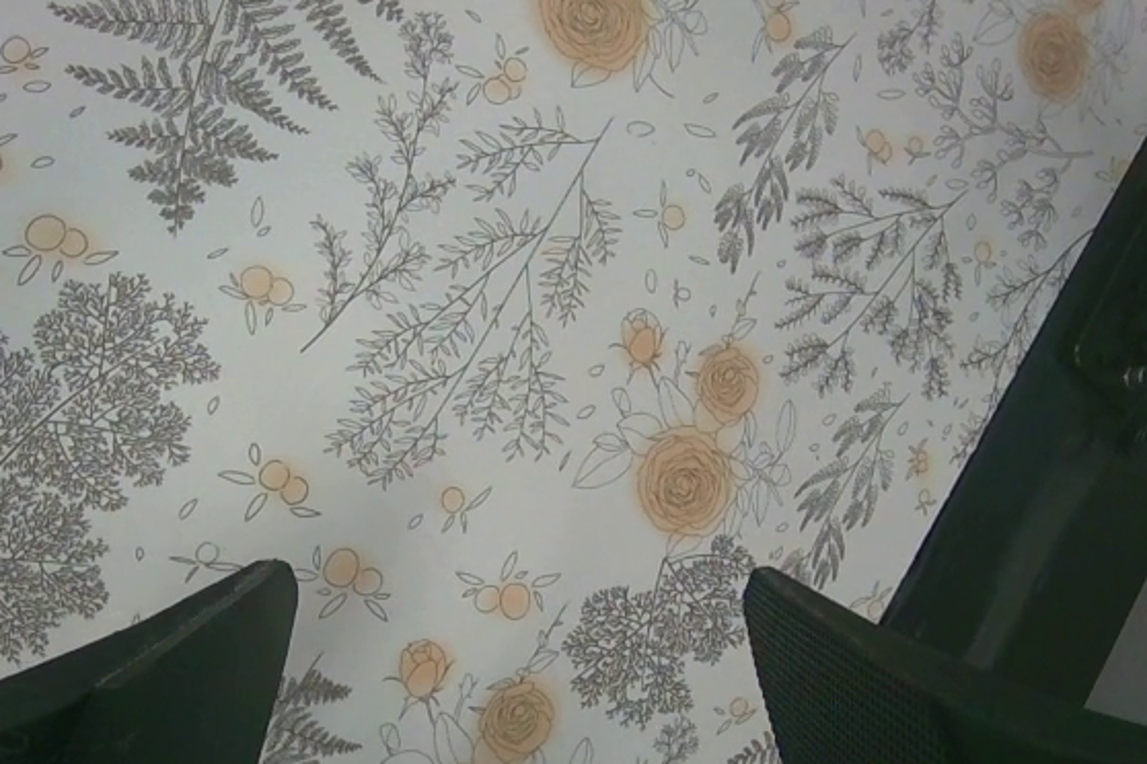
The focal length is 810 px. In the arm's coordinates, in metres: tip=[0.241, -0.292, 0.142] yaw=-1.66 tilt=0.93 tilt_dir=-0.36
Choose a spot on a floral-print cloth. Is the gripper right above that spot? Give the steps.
Floral-print cloth: at (529, 311)
Spot straight below the gripper: (393, 538)
Error right in the image: about 0.047 m
Error up in the image: about 0.079 m
Image right, in the arm's axes = (cos(yaw), sin(yaw)) = (cos(-1.66), sin(-1.66)) = (-0.089, -0.996)
Image up, in the arm's axes = (-sin(yaw), cos(yaw)) = (0.996, -0.089)
Move = error right * image right + error up * image up = 0.047 * (-0.089, -0.996) + 0.079 * (0.996, -0.089) = (0.075, -0.054) m
Target = tip + move = (0.241, -0.292) + (0.075, -0.054) = (0.316, -0.346) m
Length of the move = sqrt(0.075^2 + (-0.054)^2) = 0.092 m
Lined up (within 0.02 m)? 0.092 >= 0.02, so no
